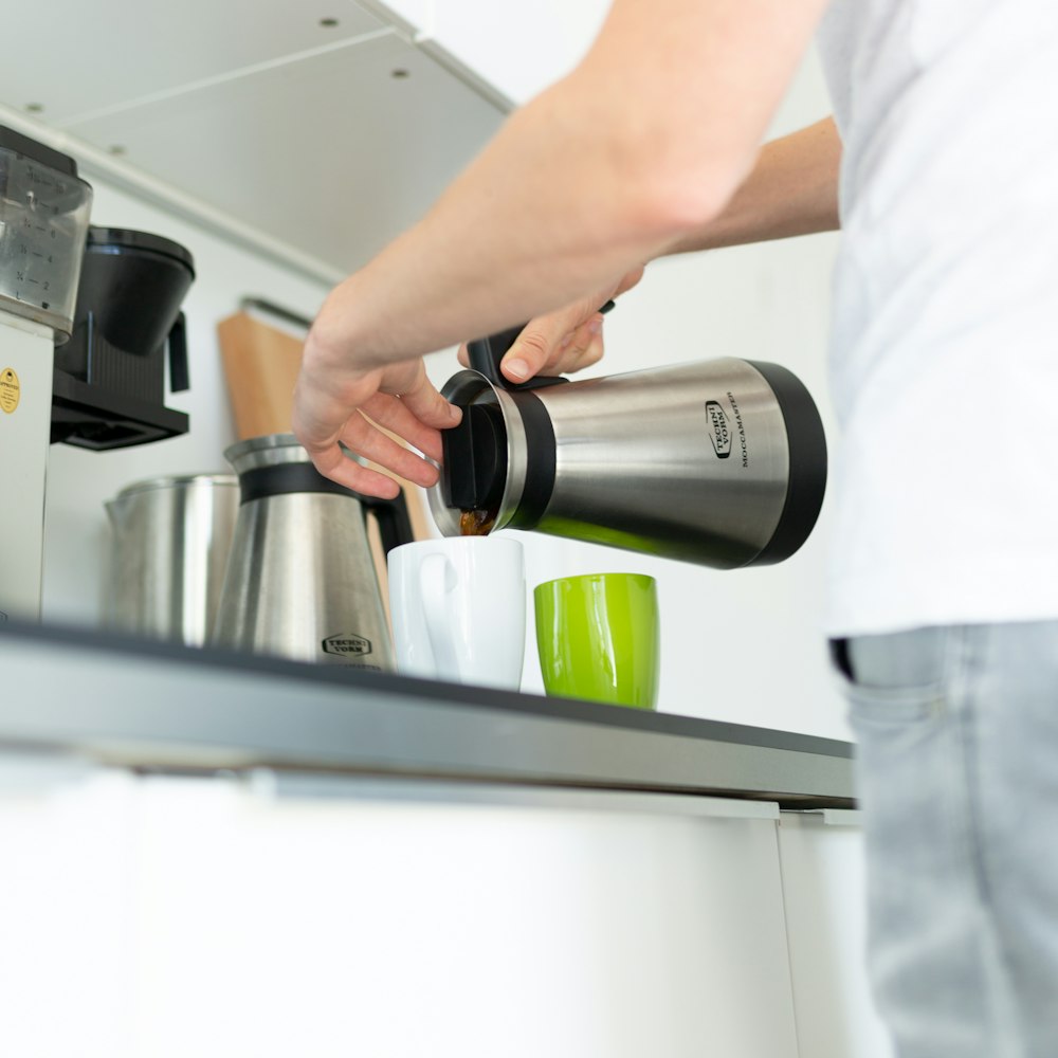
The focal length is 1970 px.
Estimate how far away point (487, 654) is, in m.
1.284
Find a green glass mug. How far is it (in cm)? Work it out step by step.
Location: (600, 638)
Edge pixels: (567, 577), (637, 708)
Span in the image = √((637 - 567)² + (708 - 577)²) = 149 px
Real span ≈ 10.1 cm
Distance = focal length × real span / span in the image = 1970 × 10.1 / 149 = 133.5 cm
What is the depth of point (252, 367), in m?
2.032
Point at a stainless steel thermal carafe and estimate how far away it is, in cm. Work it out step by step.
Location: (640, 457)
Edge pixels: (443, 441), (824, 470)
Span in the image = √((824 - 443)² + (470 - 441)²) = 382 px
Real span ≈ 26.4 cm
Distance = focal length × real span / span in the image = 1970 × 26.4 / 382 = 136.1 cm
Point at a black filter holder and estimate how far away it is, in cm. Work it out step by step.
Location: (124, 344)
Edge pixels: (103, 450), (143, 232)
Span in the image = √((143 - 103)² + (450 - 232)²) = 222 px
Real span ≈ 18.1 cm
Distance = focal length × real span / span in the image = 1970 × 18.1 / 222 = 160.6 cm
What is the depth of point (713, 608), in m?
2.133
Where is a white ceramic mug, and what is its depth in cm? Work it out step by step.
Location: (459, 609)
Edge pixels: (436, 540), (486, 686)
Span in the image = √((486 - 436)² + (686 - 540)²) = 154 px
Real span ≈ 10.1 cm
Distance = focal length × real span / span in the image = 1970 × 10.1 / 154 = 129.2 cm
